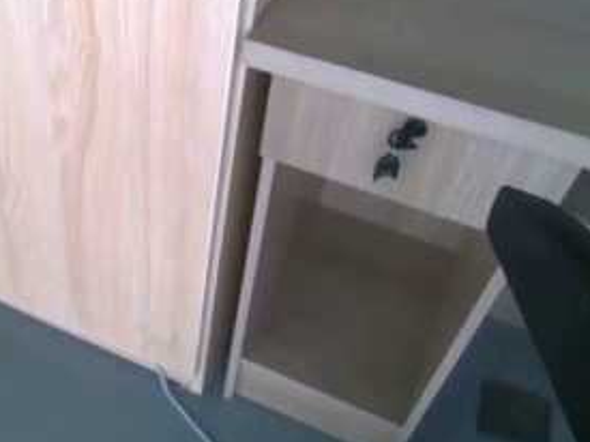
(1) Measure the straight-line distance from the surface at [37, 430] to the surface at [445, 7].
(A) 118.0 cm (B) 77.7 cm (C) 51.2 cm (D) 33.7 cm
Solution: B
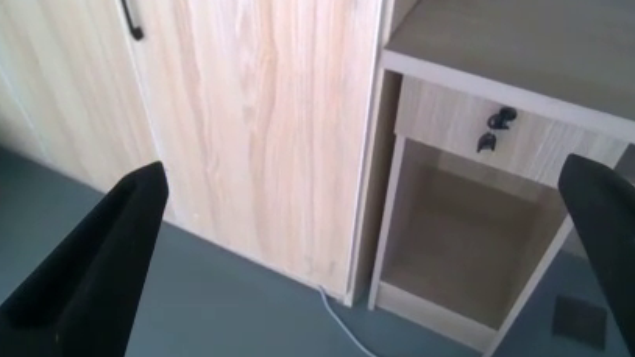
(2) Measure the straight-line distance from the surface at [568, 254] to the surface at [543, 243].
(A) 80.6 cm (B) 44.6 cm
Solution: B
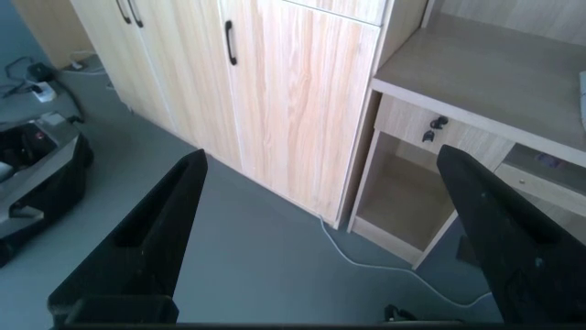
(3) Measure the straight-line distance from the surface at [60, 60] to the surface at [531, 232].
(A) 435.5 cm (B) 297.1 cm (C) 202.6 cm
Solution: C
